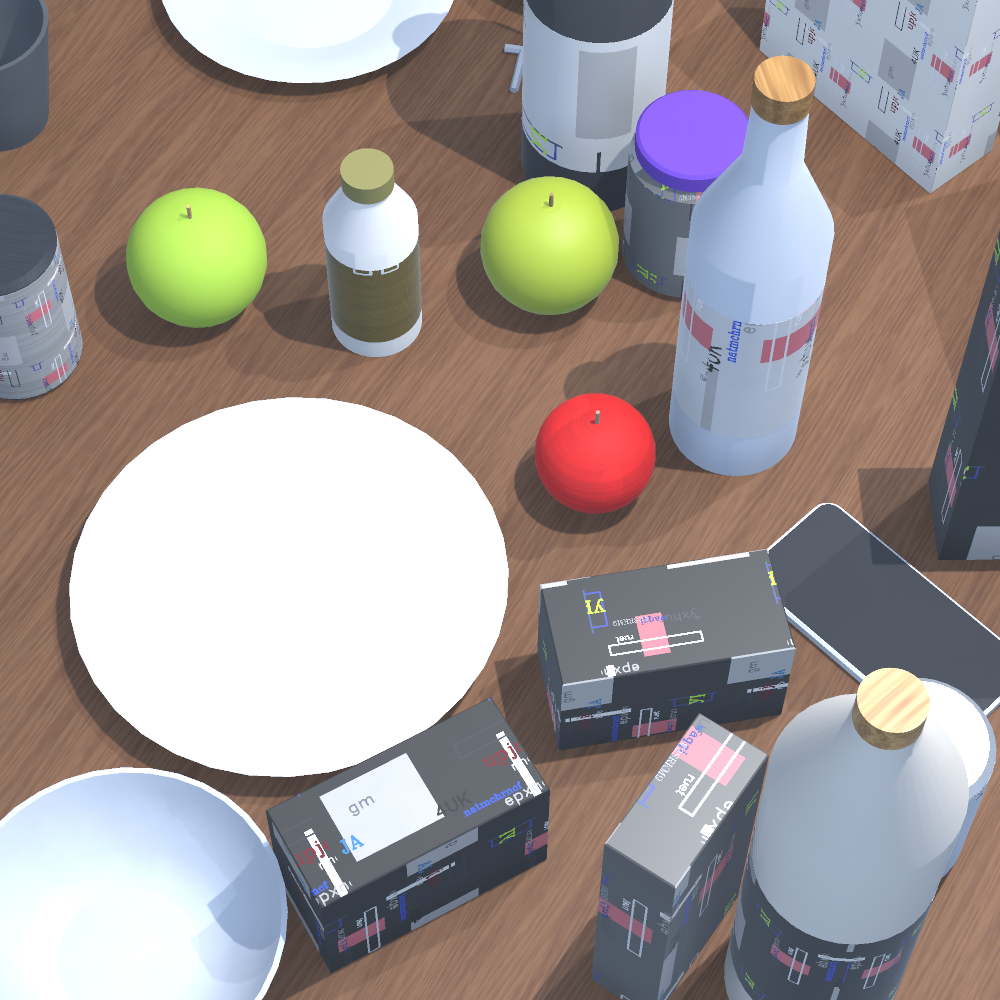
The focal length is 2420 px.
Prompt: Which is nearest the camera out of the bottle at (847, 846) and pixel (342, 117)?
A: pixel (342, 117)
B: the bottle at (847, 846)
Response: B

Prompt: Based on this photo, what's the distance between the box at (663, 648) and pixel (342, 117)?
A: 0.15 m
B: 0.27 m
C: 0.84 m
D: 0.48 m
Response: D

Prompt: How much distance separates the camera from the plate at (288, 586)?
A: 1.37 m
B: 2.34 m
Response: A

